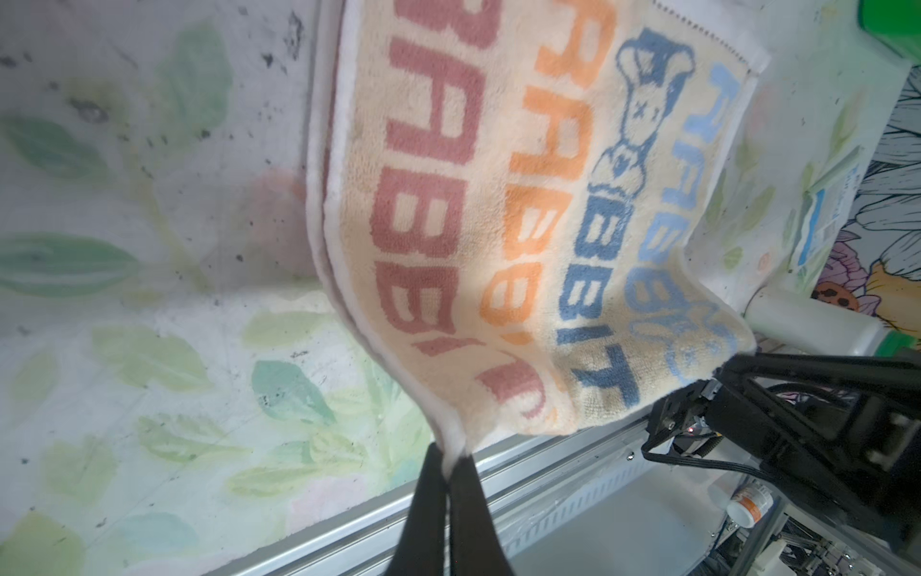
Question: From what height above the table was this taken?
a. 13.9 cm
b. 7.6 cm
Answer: a

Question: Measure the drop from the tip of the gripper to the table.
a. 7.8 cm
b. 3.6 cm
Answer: a

